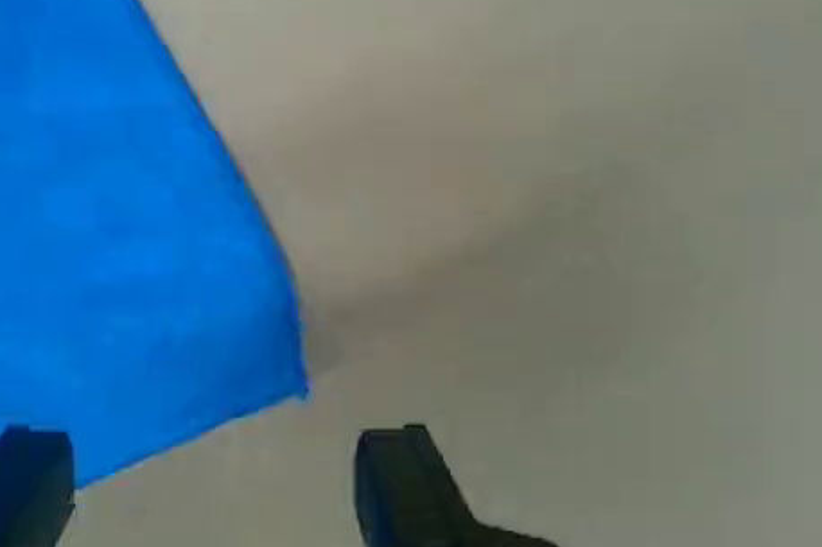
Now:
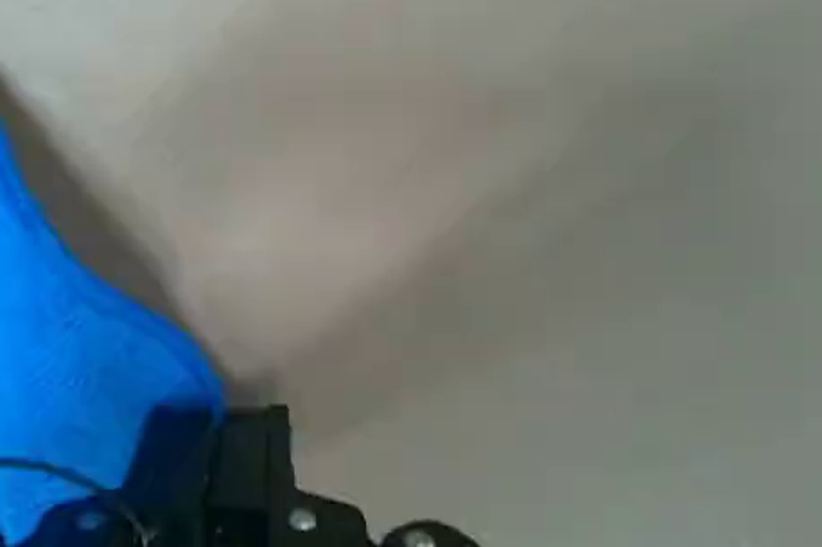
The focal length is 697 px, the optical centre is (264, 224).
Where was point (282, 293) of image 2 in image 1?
[330, 247]
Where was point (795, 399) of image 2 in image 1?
[637, 373]
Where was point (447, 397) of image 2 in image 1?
[422, 336]
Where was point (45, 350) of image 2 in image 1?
[163, 258]
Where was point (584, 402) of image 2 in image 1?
[508, 354]
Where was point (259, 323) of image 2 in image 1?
[310, 265]
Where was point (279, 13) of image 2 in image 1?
[368, 69]
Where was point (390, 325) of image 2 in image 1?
[395, 281]
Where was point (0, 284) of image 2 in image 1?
[144, 208]
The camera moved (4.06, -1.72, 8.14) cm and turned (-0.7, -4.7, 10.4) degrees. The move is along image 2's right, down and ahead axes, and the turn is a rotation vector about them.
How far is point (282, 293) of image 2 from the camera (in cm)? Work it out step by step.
Match in image 1: (330, 247)
Lens distortion: small
Corrected for the turn = (330, 247) rotated by (0.7, 4.7, -10.4) degrees = (390, 221)
Disparity in x = 390 - 282 = 108 px
Pixels from centre = 390 - 264 = 126 px
Depth = (focal length * move right - pixels from centre * move ahead) / disparity = (697 * 4.06 - 126 * 8.14) / 108 = (2829.82 - 1025.64) / 108 = 1804.18 / 108 = 16.7 cm
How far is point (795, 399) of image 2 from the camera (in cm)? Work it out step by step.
Match in image 1: (637, 373)
Lens distortion: small
Corrected for the turn = (637, 373) rotated by (0.7, 4.7, -10.4) degrees = (735, 293)
Disparity in y = 293 - 399 = -106 px
Pixels from centre = 293 - 224 = 69 px
Depth = (focal length * move down - pixels from centre * move ahead) / disparity = (697 * (-1.72) - 69 * 8.14) / (-106) = (-1198.84 - 561.66) / (-106) = -1760.5 / (-106) = 16.6 cm
